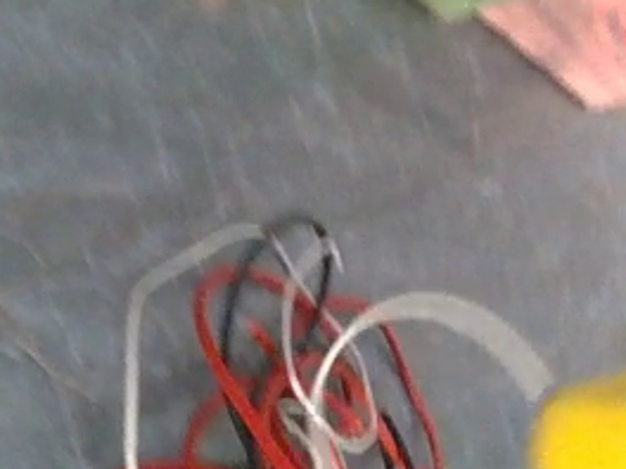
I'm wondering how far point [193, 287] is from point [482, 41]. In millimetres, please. 285 mm.
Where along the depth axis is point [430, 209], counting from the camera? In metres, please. 0.408 m.
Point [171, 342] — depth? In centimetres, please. 25.9 cm.
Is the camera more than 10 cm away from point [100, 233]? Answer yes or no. Yes.
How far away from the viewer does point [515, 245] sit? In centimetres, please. 47.7 cm.
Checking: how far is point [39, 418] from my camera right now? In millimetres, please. 216 mm.
